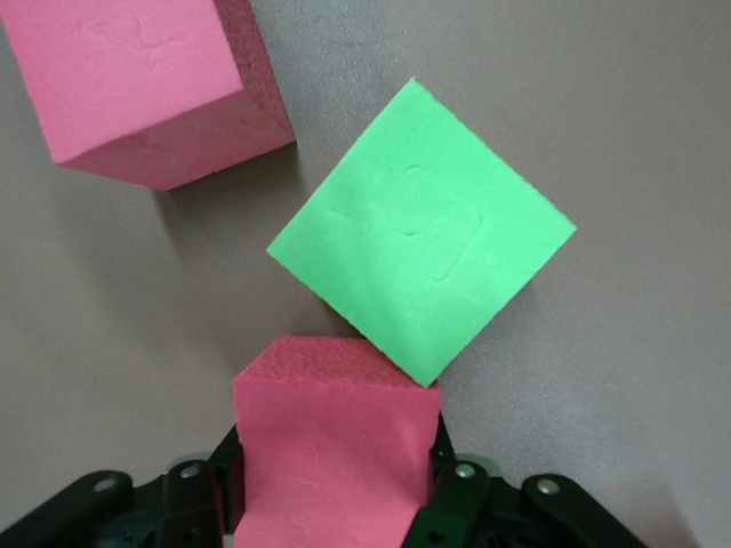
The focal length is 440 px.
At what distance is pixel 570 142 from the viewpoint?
173 mm

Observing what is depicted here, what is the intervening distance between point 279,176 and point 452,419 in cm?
12.4

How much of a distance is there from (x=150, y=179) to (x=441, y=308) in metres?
0.117

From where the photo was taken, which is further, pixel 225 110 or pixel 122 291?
pixel 122 291

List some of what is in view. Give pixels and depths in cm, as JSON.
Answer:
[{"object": "red block", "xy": [337, 438], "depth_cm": 12.5}, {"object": "green cube", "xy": [423, 239], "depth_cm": 11.9}]

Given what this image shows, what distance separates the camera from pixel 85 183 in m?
0.185

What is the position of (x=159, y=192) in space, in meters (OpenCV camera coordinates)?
(-0.088, -0.036, 0.184)

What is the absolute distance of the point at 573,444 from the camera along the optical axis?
0.607 feet

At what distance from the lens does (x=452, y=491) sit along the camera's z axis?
106 mm

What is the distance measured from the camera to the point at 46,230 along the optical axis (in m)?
0.188

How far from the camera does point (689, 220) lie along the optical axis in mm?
173

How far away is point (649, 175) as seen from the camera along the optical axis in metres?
0.172

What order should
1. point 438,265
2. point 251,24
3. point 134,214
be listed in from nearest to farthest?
point 438,265
point 251,24
point 134,214

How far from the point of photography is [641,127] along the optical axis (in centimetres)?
17.0

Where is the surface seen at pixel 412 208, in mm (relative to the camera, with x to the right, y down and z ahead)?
(12, -19, 118)

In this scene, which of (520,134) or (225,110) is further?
(520,134)

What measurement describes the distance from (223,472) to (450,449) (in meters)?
0.065

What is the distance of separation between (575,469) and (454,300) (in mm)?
118
